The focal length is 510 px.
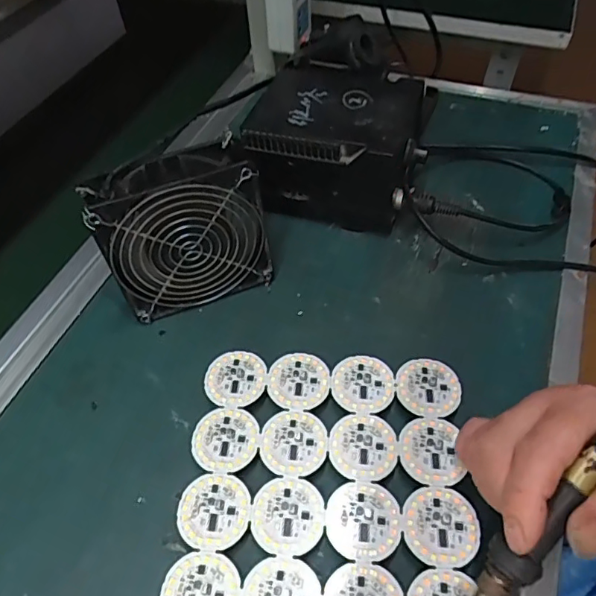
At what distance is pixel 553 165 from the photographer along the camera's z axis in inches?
19.77

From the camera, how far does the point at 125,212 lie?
1.124ft

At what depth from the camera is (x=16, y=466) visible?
35.1 cm

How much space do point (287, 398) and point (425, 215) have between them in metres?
0.202

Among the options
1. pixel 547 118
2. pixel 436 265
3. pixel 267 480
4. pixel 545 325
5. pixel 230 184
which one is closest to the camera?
pixel 267 480

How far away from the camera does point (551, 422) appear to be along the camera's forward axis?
24.3 cm

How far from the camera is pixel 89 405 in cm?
38.0

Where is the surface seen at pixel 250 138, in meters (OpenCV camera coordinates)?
(-0.041, -0.137, 0.436)

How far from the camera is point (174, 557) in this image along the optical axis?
0.310m

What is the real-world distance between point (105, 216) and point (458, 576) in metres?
0.307

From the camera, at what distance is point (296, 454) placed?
1.075ft

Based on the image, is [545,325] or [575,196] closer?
[545,325]

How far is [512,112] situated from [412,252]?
24.6cm

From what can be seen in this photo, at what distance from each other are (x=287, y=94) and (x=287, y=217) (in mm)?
109

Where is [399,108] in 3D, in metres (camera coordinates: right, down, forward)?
(0.086, -0.161, 0.430)

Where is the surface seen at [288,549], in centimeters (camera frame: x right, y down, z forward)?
(-0.5, 14.6, 29.4)

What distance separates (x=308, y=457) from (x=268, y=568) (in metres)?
0.067

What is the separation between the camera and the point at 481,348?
39.4cm

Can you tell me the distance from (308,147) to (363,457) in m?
0.248

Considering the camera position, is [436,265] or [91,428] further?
[436,265]

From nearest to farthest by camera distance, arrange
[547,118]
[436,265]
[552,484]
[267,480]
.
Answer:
[552,484] < [267,480] < [436,265] < [547,118]

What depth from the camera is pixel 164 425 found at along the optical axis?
365mm
